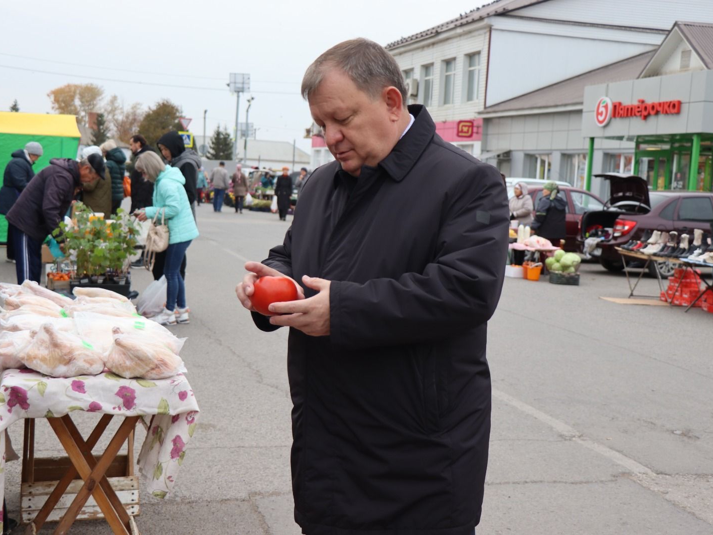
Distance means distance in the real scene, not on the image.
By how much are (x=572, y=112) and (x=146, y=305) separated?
74.9ft

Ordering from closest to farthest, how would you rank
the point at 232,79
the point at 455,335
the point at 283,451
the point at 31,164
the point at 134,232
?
the point at 455,335 < the point at 283,451 < the point at 134,232 < the point at 31,164 < the point at 232,79

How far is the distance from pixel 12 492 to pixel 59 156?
496 inches

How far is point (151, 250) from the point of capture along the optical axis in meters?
8.72

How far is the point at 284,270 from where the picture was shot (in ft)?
8.70

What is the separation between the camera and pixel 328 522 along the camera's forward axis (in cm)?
235

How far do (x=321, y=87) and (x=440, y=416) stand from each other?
0.92 meters

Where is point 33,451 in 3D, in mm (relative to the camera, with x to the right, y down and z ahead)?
(-1581, 904, 4228)

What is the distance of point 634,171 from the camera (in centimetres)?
2481

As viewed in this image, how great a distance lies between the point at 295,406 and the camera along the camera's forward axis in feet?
8.03

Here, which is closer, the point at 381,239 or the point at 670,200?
the point at 381,239

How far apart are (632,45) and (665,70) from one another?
10619 millimetres

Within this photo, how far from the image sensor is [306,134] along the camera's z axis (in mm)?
58219

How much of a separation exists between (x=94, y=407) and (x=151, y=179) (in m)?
6.27

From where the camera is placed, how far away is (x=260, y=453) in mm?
5114

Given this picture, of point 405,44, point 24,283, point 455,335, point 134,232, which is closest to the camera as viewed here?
point 455,335

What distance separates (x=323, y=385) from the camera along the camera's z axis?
2.34m

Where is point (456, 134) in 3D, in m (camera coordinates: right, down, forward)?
(4.20, -5.60, 36.09)

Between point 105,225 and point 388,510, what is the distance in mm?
7166

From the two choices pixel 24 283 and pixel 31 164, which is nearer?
pixel 24 283

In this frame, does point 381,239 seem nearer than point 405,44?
Yes

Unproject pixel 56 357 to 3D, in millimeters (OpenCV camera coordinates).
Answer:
(-1123, 337, 3228)

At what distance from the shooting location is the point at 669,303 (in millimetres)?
12766
